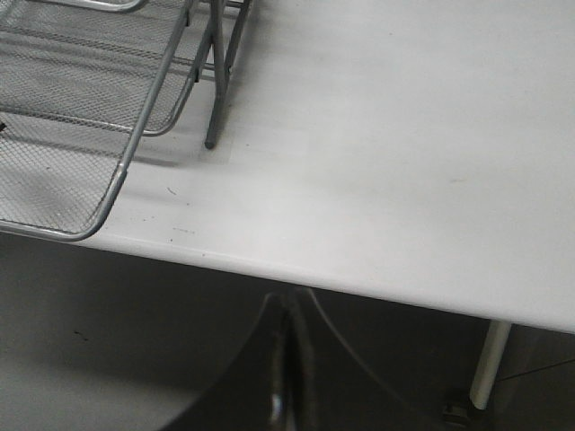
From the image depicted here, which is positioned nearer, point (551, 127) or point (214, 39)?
point (214, 39)

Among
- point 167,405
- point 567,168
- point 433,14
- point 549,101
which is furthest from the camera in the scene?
point 167,405

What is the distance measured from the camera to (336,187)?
0.422 m

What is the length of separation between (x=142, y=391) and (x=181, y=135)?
0.821 metres

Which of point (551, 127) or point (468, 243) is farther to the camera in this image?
point (551, 127)

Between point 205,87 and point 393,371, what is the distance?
781 millimetres

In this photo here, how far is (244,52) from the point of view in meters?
0.499

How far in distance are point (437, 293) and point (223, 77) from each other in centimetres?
28.5

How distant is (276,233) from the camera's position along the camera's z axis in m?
0.397

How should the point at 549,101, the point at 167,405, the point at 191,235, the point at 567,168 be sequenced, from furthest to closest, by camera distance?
the point at 167,405 → the point at 549,101 → the point at 567,168 → the point at 191,235

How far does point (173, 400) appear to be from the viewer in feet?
3.406

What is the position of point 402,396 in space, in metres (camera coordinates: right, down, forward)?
(0.268, 0.434, 1.012)

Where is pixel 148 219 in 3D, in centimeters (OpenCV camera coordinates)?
(-12.2, 1.3, 39.8)

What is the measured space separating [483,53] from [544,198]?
19.2cm

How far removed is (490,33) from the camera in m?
0.531

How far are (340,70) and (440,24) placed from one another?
5.79 inches

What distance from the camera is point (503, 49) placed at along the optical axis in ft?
1.706

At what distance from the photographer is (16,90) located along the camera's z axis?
454 mm

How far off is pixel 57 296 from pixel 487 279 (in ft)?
3.552

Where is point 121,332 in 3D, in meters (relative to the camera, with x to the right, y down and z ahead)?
(-0.404, 0.316, 1.104)

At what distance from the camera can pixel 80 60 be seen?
1.549 ft

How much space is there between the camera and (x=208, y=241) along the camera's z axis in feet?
1.280

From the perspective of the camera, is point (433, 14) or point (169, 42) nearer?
point (169, 42)
